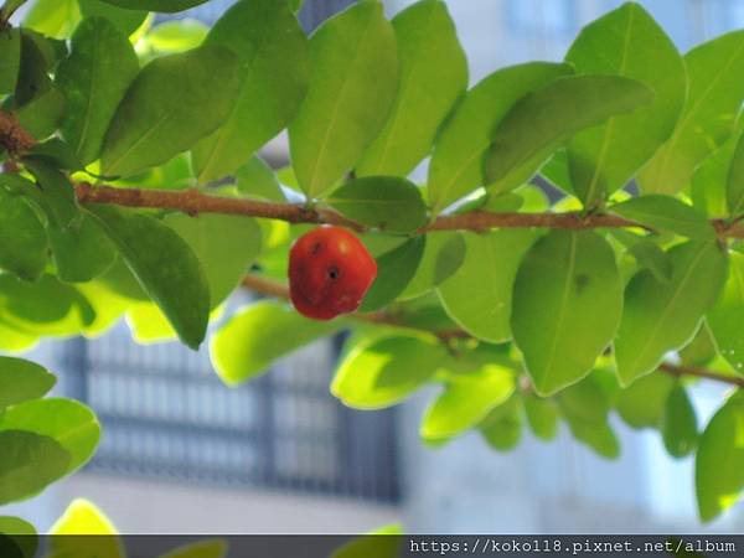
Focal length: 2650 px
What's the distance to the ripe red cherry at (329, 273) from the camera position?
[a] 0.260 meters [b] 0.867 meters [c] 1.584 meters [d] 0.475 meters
d
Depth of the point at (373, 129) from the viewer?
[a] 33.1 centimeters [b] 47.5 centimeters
b
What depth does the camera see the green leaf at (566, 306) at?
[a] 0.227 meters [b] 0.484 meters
b
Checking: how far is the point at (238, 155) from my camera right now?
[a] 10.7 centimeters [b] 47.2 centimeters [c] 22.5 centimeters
b
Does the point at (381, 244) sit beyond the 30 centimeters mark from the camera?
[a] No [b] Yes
b
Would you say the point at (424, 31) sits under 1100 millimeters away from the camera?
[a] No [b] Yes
b
